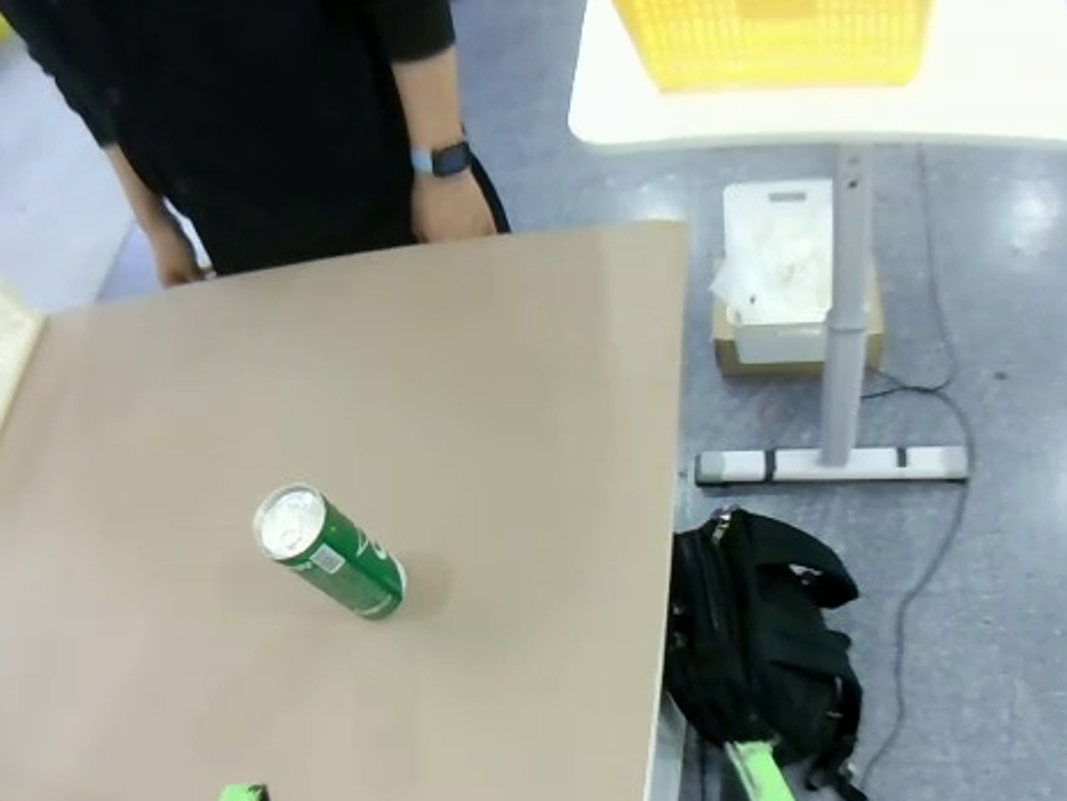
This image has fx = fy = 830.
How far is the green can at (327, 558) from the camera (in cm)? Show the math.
Actual span ≈ 5.0 cm
Opposite edges: (311, 584), (351, 522)
Apparent span = sqrt((351 - 311)^2 + (584 - 522)^2) = 74 px
Depth = focal length * actual span / apparent span = 830 * 5.0 / 74 = 56.1 cm
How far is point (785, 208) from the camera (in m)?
1.571
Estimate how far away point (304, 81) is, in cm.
71.7
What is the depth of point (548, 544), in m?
0.613
